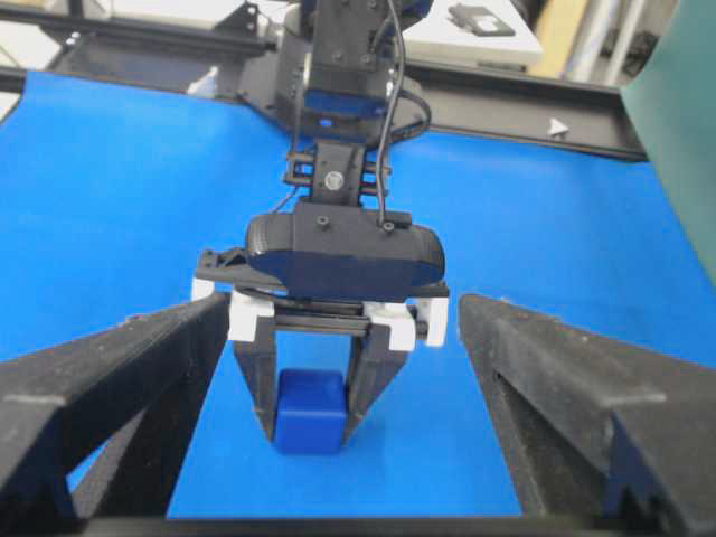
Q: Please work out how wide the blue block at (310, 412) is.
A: About 4.0cm.
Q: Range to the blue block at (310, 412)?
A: About 42.0cm.
